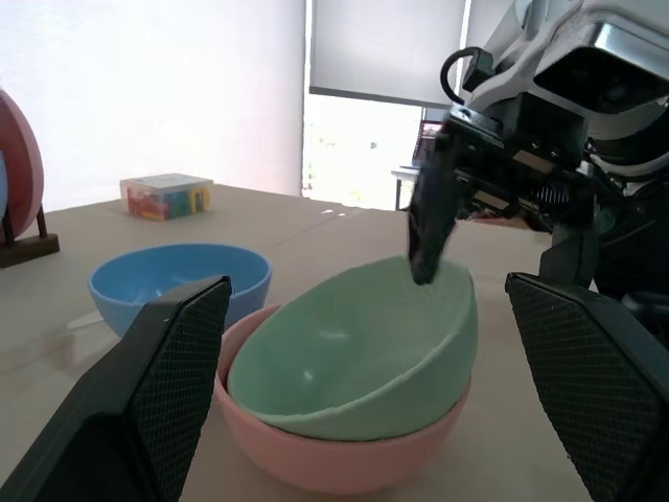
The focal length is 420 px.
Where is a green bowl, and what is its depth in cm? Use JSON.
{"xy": [366, 360], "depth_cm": 25.9}
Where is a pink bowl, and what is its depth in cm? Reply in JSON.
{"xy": [336, 468], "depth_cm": 16.8}
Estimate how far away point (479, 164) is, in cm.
19.5
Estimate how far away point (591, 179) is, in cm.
19.3
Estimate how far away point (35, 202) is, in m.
0.453
